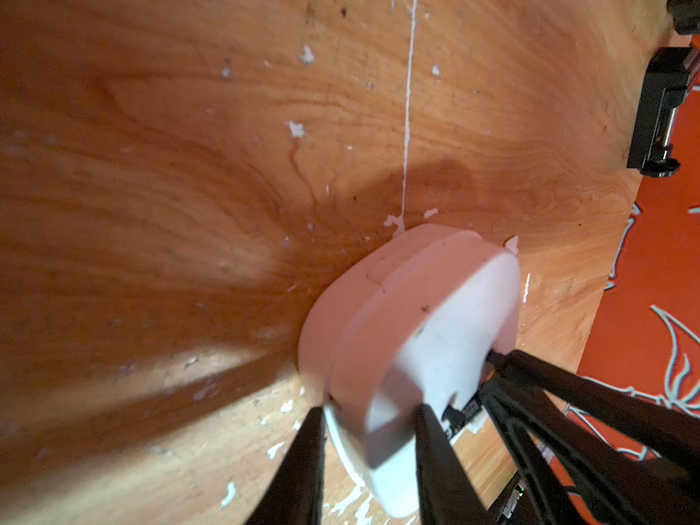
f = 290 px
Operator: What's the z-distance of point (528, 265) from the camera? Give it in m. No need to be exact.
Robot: Somewhere near 0.22 m.
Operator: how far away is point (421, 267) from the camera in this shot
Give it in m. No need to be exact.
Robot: Maybe 0.10 m.
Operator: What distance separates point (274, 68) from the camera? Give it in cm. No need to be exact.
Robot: It's roughly 7 cm from the lens.
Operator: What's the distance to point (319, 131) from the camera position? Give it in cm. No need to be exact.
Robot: Point (319, 131) sits about 9 cm away.
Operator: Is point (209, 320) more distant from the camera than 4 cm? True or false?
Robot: true
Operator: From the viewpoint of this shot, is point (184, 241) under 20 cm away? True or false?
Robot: true
